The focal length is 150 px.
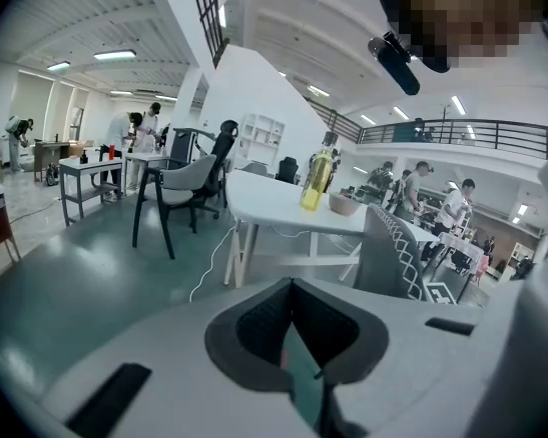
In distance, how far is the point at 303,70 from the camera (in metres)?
4.84

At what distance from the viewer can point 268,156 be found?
135.99 inches

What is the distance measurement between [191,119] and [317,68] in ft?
18.40

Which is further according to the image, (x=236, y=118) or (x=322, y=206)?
(x=236, y=118)

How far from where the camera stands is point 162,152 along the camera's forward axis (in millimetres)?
2182

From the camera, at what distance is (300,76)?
17.439ft

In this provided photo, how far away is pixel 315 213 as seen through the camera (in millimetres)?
362

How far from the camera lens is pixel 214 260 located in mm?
1141

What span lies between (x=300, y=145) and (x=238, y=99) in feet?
6.16

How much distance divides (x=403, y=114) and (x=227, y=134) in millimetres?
6909

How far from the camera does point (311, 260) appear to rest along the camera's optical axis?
727 mm

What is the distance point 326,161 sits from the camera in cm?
32.3

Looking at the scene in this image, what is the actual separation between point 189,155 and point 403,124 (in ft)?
19.28

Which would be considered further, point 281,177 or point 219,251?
point 281,177

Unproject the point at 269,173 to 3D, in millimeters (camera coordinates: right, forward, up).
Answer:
(-102, 3401, 1056)

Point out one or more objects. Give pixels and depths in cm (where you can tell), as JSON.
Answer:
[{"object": "white table", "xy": [286, 207]}, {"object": "yellow bottle", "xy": [318, 177], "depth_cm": 33.9}, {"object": "grey chair", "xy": [180, 183], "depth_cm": 86.2}]

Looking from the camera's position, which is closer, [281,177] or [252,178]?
[252,178]

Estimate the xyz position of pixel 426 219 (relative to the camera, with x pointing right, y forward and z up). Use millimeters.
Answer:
(3813, 2751, -103)
